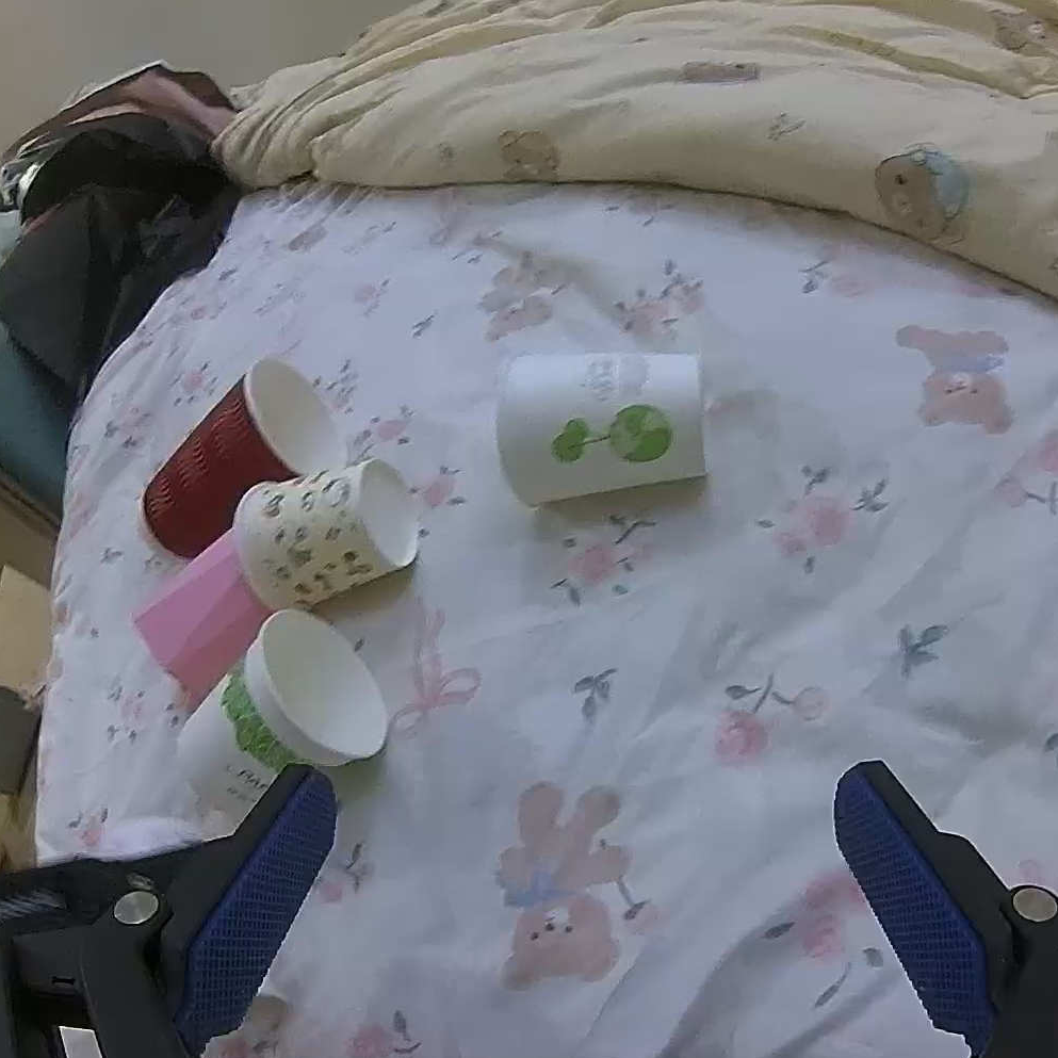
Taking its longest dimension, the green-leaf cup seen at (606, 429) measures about 8.3 centimetres.
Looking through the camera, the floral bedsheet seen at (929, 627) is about 21.1 centimetres away.
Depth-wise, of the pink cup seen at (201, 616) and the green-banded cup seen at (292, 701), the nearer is the green-banded cup.
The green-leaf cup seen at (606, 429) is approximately 5.9 centimetres in width.
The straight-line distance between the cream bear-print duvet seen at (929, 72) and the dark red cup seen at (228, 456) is 50.5 centimetres.
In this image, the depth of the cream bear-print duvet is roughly 29.0 centimetres.
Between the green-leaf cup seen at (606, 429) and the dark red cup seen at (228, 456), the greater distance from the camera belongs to the dark red cup.
